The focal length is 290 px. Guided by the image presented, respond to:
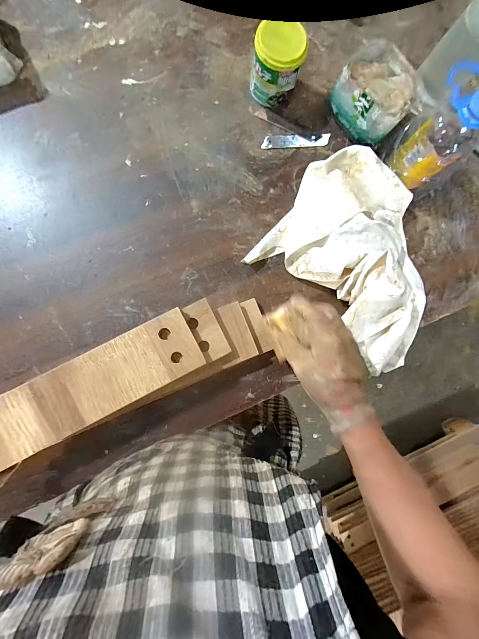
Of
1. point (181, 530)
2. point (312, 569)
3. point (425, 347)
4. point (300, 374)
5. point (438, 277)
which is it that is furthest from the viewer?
point (425, 347)

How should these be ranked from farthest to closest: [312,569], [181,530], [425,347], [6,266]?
[425,347] > [6,266] > [181,530] > [312,569]

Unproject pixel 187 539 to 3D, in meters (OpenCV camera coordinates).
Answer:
(-0.033, 0.139, 0.184)

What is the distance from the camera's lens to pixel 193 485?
22.6 centimetres

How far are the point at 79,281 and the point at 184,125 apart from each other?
10.37 inches

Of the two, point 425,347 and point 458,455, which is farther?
point 425,347

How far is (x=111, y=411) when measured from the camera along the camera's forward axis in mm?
340

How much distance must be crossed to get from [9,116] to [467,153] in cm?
59.9

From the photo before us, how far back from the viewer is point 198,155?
415 mm

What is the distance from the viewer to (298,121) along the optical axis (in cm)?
42.9

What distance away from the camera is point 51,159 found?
39.5 centimetres

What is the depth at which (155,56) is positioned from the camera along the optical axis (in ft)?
1.33

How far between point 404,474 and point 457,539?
0.208ft

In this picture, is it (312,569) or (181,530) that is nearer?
(312,569)

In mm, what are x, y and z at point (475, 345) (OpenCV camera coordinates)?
(1004, 111, 1238)

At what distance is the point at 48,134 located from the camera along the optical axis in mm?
395

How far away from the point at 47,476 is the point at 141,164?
442 millimetres

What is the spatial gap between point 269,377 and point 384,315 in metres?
0.18

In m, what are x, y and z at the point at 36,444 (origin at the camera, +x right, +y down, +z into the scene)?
(-0.232, 0.143, 0.332)

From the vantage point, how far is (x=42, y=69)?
0.39m

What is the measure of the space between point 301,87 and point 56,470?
0.64 meters

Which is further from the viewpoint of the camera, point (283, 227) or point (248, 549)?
point (283, 227)

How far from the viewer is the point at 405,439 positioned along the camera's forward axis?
120.5cm
